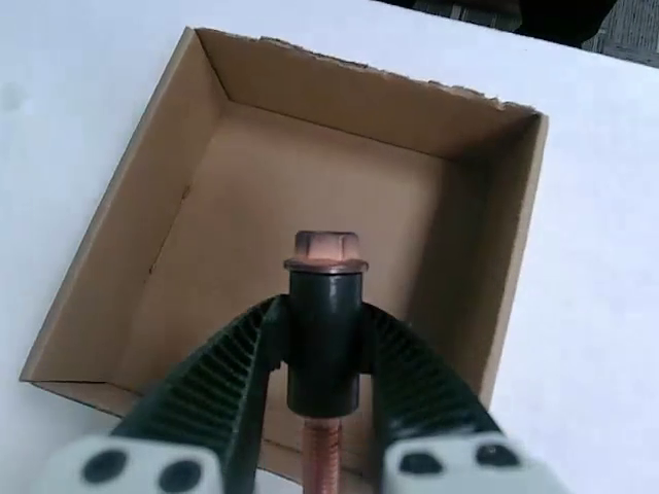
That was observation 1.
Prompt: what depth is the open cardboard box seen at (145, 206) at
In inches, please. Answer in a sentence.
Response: The picture puts the open cardboard box seen at (145, 206) at a depth of 7.7 inches.

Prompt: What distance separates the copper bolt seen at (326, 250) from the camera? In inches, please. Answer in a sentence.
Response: Looking through the camera, the copper bolt seen at (326, 250) is about 5.0 inches away.

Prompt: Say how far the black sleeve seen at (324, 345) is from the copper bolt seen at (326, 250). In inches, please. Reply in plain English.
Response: Straight-line distance, the black sleeve seen at (324, 345) to the copper bolt seen at (326, 250): 1.0 inches.

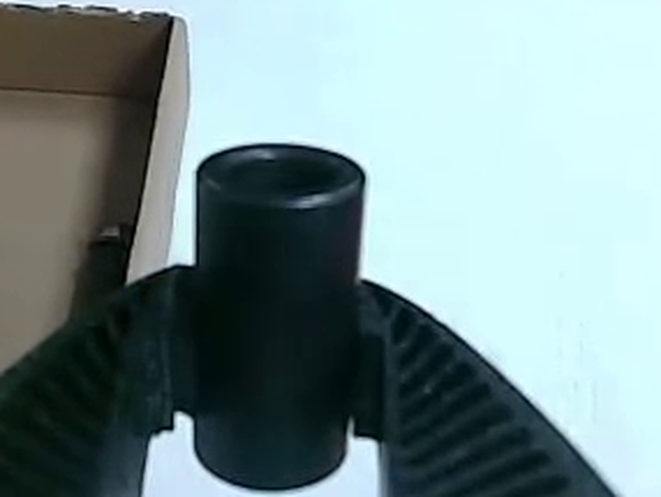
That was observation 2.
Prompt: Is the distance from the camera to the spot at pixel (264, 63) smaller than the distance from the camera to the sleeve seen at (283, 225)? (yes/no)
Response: no

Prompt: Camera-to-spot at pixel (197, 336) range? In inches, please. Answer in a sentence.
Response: The spot at pixel (197, 336) sits 5.6 inches from the camera.

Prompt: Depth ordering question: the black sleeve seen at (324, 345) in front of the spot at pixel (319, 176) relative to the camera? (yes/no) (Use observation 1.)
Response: yes

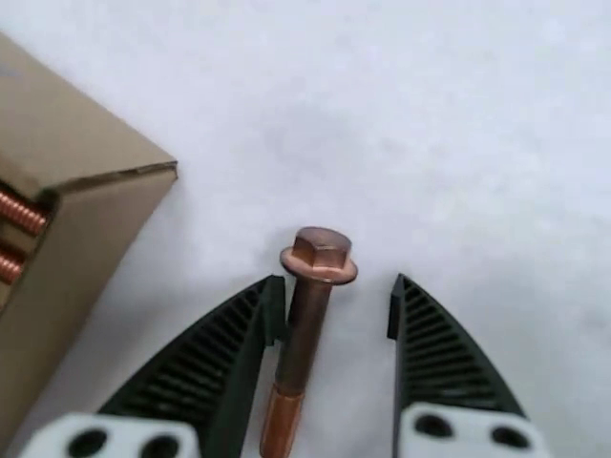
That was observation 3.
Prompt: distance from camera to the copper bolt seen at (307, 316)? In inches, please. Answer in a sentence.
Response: Measured from the camera, the copper bolt seen at (307, 316) is 4.4 inches away.

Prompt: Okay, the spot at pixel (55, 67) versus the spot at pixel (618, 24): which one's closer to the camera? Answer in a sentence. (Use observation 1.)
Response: The spot at pixel (55, 67) and the spot at pixel (618, 24) differ in depth, and the closer of them is the spot at pixel (55, 67).

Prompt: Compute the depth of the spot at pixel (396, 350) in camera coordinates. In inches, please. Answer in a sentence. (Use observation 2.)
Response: Measured from the camera, the spot at pixel (396, 350) is 5.2 inches away.

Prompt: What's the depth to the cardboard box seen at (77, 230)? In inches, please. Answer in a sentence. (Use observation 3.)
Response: Looking through the camera, the cardboard box seen at (77, 230) is about 3.4 inches away.

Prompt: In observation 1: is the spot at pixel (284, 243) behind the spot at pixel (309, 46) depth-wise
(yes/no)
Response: no

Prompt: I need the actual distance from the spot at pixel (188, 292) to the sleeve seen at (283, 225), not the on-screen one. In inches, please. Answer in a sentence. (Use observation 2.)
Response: The 3D distance between the spot at pixel (188, 292) and the sleeve seen at (283, 225) comes to 0.9 inches.

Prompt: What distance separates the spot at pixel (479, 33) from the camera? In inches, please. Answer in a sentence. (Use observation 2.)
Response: The camera sees the spot at pixel (479, 33) at a depth of 17.3 inches.

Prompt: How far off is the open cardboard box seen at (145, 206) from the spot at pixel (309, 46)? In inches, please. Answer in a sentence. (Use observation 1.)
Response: Measured in 3D, the distance from the spot at pixel (309, 46) to the open cardboard box seen at (145, 206) is 4.9 inches.

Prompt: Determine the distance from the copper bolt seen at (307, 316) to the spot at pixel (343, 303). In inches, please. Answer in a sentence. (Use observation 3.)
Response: The actual distance between the copper bolt seen at (307, 316) and the spot at pixel (343, 303) is close to 0.6 inches.

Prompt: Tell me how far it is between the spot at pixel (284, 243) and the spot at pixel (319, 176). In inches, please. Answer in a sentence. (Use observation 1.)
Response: A straight line from the spot at pixel (284, 243) to the spot at pixel (319, 176) would be 1.5 inches long.

